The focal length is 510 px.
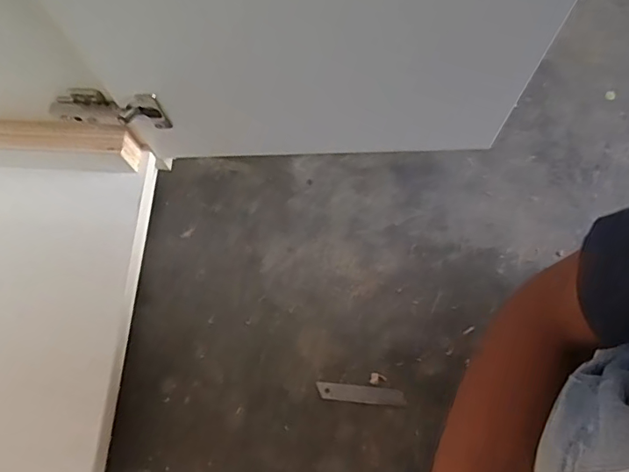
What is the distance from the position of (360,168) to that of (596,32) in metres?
0.38

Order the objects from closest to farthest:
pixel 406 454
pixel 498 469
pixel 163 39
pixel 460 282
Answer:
pixel 498 469 → pixel 163 39 → pixel 406 454 → pixel 460 282

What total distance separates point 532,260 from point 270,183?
0.35 m

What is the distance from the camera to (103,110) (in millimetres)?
517

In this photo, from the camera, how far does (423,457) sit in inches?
22.23

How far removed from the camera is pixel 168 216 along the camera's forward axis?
2.193 ft

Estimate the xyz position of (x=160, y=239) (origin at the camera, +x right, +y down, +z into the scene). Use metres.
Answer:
(-0.197, 0.005, 0.660)

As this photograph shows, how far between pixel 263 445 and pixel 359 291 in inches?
8.17

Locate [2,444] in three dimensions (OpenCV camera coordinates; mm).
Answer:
(-316, 211, 525)

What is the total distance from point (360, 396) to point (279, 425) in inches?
3.88

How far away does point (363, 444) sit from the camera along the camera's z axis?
57.2cm

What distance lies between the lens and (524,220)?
2.098ft

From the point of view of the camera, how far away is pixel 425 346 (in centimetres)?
60.1

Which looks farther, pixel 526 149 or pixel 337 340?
pixel 526 149

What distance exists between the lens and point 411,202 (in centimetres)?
66.0

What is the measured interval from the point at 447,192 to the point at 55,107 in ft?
1.51

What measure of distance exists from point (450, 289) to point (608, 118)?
0.31 metres

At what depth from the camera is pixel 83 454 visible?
1.689ft

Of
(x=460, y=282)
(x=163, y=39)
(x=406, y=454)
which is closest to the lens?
(x=163, y=39)

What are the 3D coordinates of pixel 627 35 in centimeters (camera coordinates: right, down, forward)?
(43.6, -27.9, 69.9)

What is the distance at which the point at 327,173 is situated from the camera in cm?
67.5

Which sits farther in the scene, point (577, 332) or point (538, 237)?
point (538, 237)
